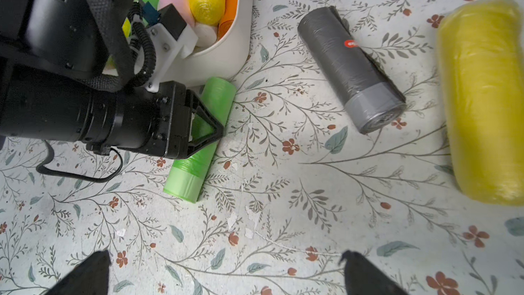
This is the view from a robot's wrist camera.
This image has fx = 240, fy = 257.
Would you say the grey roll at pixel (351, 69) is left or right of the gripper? I'd say right.
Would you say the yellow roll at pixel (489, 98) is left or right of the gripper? I'd say right.
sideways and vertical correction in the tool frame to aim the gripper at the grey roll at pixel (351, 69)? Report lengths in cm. The in-plane displacement from the gripper axis to the grey roll at pixel (351, 69) amounts to 12.5 centimetres right and 3.2 centimetres up.
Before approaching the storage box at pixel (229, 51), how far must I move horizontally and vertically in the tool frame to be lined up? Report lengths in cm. Move the gripper 0.1 centimetres left and 3.9 centimetres up.
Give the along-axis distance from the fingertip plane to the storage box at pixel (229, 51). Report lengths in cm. 23.9 centimetres forward.
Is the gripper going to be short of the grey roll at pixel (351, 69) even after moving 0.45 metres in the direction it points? no
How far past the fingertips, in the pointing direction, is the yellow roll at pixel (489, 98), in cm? 11.8 centimetres more.
